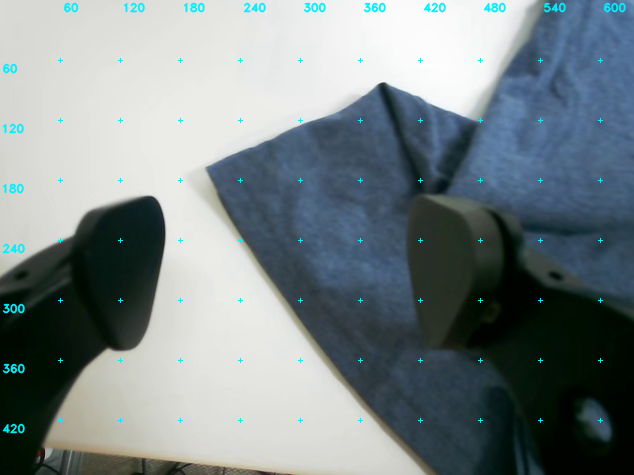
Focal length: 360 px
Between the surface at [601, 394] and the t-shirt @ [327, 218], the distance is 0.153 metres.
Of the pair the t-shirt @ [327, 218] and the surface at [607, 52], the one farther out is the surface at [607, 52].
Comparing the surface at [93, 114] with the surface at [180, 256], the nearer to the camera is the surface at [180, 256].
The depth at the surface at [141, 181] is 0.214 metres.
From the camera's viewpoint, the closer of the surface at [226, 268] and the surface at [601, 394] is the surface at [601, 394].
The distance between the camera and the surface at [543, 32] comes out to 0.242 metres.
